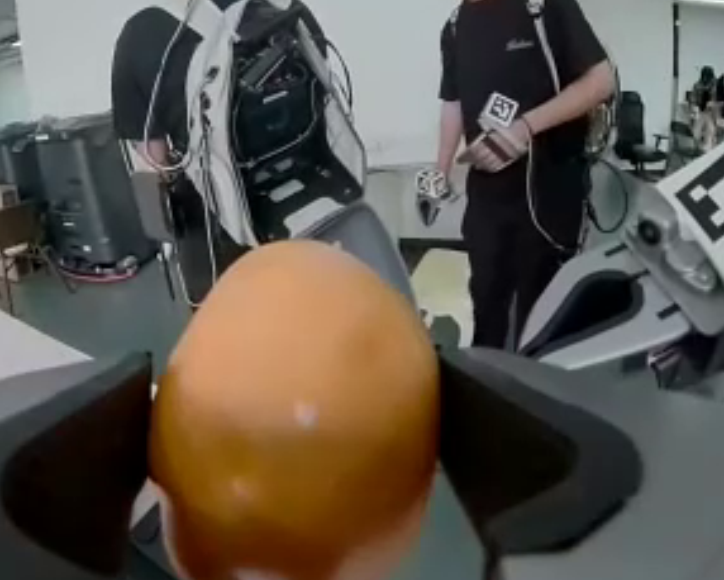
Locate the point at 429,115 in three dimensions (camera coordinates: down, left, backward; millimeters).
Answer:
(-952, -403, -1983)

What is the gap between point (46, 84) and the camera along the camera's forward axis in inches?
86.63

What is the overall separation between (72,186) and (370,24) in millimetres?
2058

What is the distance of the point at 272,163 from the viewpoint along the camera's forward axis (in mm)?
700

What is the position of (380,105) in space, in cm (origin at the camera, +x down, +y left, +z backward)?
(-103.5, -13.3, -200.0)

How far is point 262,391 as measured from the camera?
7.7 cm

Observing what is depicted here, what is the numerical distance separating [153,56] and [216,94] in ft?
0.531

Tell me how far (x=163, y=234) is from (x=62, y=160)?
917 mm

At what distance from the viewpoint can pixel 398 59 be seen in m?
1.850

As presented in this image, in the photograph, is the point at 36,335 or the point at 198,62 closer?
the point at 198,62

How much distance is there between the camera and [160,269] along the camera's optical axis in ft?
7.669

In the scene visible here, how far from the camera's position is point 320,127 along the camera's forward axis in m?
0.718

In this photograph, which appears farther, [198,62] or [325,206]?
[325,206]

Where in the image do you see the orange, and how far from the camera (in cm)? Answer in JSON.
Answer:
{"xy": [294, 419], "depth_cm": 7.6}

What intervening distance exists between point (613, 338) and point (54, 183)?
8.829ft

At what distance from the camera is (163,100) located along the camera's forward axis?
0.545 meters

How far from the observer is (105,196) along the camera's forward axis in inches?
77.52

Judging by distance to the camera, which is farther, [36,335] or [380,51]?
[380,51]
